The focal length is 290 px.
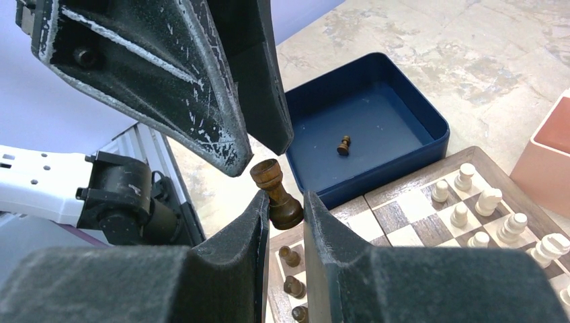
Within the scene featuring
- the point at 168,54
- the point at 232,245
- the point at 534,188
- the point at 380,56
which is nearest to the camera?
the point at 232,245

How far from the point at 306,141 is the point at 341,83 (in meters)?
0.10

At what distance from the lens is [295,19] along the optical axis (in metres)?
0.62

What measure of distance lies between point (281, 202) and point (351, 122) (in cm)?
33.0

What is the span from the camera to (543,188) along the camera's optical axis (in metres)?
0.28

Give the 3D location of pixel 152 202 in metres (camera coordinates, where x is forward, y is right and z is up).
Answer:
(0.378, -0.180, -0.047)

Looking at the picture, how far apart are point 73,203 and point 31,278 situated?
323mm

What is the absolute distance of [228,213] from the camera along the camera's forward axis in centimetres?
42.1

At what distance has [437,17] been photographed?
1.658 feet

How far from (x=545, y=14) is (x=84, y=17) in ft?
1.94

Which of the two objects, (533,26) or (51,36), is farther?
(533,26)

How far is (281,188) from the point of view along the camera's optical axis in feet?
0.43

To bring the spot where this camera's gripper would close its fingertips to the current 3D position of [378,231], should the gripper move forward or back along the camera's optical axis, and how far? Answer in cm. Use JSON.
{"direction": "forward", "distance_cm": 16.4}

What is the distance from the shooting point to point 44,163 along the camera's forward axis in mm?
292

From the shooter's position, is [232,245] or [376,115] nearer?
[232,245]

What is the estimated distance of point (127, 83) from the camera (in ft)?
0.36

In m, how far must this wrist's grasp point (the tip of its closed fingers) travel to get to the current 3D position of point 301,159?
0.28

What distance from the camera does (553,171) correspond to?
257 millimetres

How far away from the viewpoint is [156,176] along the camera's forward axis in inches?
19.75

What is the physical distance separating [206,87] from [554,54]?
0.50 meters

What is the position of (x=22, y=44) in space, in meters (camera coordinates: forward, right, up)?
(0.439, -0.407, 0.185)

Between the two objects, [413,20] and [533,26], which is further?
[413,20]

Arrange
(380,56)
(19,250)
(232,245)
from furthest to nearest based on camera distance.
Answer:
(19,250) > (380,56) > (232,245)

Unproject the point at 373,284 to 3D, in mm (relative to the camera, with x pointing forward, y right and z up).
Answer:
(36, 10, -15)

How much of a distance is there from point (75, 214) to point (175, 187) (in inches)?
7.20

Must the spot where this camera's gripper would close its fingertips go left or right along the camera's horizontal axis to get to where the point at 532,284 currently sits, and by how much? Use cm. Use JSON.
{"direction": "right", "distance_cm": 2.8}

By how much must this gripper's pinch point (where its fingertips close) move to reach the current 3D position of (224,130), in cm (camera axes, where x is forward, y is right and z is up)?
(-4.7, -2.1, 2.8)
